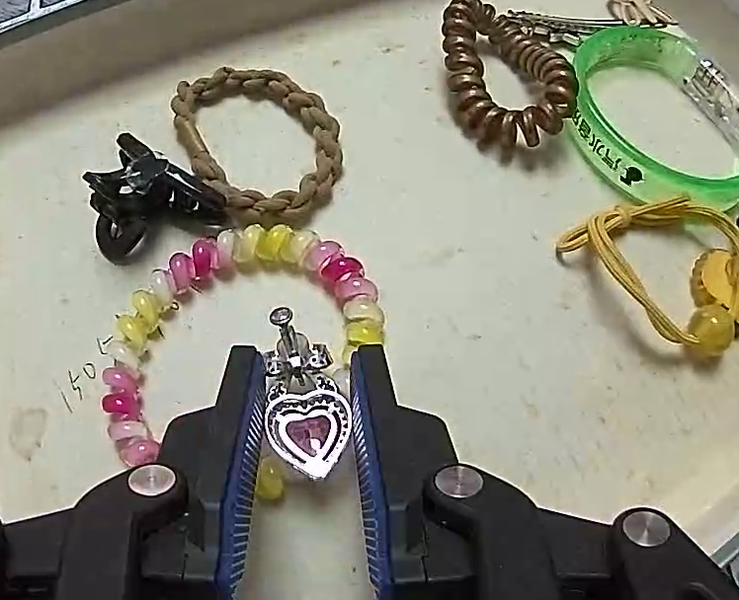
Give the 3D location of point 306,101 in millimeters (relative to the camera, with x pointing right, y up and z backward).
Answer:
(-18, 59, -175)

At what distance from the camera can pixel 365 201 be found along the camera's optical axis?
0.544 feet

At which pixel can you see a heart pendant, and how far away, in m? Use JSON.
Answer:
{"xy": [300, 432], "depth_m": 0.130}

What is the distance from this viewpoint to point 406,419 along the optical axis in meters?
0.100

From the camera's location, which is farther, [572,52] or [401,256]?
[572,52]

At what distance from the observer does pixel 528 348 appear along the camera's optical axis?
0.488 ft

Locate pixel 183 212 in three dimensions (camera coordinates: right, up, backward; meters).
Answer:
(-0.051, 0.023, -0.159)

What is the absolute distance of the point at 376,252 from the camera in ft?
0.522

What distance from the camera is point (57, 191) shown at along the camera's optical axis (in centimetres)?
16.5

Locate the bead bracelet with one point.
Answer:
(205, 264)

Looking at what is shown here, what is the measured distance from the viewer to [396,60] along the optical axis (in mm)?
192

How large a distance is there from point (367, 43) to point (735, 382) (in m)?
0.159

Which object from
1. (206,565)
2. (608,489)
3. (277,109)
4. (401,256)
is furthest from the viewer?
(277,109)

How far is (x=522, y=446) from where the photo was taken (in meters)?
0.138

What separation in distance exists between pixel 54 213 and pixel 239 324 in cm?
6.9

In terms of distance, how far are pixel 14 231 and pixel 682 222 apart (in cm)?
20.1

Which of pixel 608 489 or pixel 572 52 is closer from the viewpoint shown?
pixel 608 489

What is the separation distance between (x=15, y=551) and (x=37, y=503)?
68 mm

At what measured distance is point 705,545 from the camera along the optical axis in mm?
127
